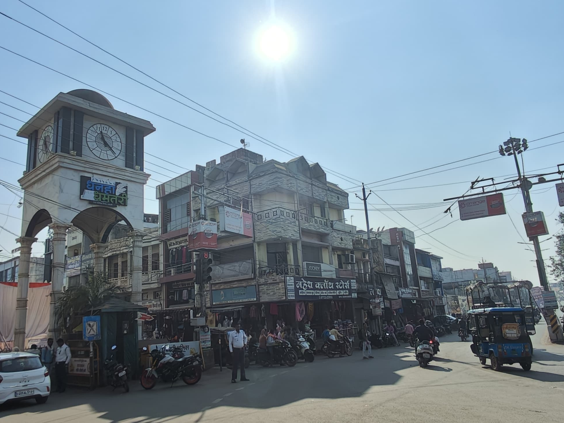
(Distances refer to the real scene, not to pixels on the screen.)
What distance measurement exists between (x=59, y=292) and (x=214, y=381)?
8.53 m

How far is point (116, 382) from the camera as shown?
12456 mm

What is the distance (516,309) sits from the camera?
1371 centimetres

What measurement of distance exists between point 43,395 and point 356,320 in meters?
26.5

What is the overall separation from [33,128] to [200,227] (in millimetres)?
9412

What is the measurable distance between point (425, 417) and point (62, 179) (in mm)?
16458

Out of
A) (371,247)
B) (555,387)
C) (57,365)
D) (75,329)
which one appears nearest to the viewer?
(555,387)

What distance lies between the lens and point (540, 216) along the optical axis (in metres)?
21.2

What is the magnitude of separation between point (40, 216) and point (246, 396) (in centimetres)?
1449

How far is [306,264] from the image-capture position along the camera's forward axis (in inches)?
1174

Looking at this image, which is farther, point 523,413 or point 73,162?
point 73,162

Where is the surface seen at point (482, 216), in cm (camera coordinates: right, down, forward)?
(899, 24, 1951)

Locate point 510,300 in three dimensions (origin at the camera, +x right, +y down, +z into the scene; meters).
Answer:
(22.59, 8.80, 43.13)

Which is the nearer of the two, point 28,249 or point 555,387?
point 555,387

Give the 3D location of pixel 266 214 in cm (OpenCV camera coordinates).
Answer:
(-111, 23, 2953)

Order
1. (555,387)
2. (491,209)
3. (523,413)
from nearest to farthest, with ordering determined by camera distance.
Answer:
1. (523,413)
2. (555,387)
3. (491,209)

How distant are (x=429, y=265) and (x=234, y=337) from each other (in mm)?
47391

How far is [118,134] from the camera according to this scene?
20.4 m

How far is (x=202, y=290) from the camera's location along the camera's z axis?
16271mm

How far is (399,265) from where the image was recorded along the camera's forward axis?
155ft

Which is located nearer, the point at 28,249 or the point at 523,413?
the point at 523,413

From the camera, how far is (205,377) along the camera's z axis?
15.0 m

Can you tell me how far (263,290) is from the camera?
27.3m
